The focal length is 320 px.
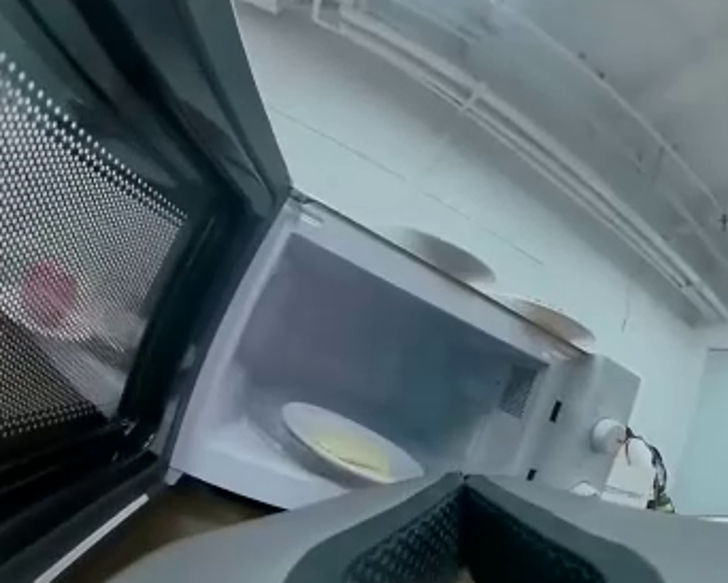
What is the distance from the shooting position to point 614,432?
0.784 ft

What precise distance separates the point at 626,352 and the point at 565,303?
0.94m

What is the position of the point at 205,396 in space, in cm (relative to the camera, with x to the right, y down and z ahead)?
(-12.0, 7.5, 23.7)

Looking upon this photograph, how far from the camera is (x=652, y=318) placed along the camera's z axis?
2.48 meters

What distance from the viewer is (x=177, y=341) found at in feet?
0.64

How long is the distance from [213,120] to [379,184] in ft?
7.86

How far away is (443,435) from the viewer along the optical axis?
412 mm

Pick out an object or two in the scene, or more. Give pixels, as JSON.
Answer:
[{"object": "open door", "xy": [26, 296]}]

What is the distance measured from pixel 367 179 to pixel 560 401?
91.73 inches

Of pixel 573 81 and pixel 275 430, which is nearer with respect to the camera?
pixel 275 430

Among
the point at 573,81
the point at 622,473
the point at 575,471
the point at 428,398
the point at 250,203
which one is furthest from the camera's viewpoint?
the point at 573,81

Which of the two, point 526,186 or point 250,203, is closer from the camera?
point 250,203

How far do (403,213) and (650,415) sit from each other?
3242mm

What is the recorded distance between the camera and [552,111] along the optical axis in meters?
2.27

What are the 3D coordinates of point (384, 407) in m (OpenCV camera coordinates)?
(0.026, 0.183, 0.496)

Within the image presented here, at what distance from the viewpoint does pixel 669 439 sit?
228.0 centimetres

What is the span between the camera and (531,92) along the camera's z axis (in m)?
2.27

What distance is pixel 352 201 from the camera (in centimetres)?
237.2
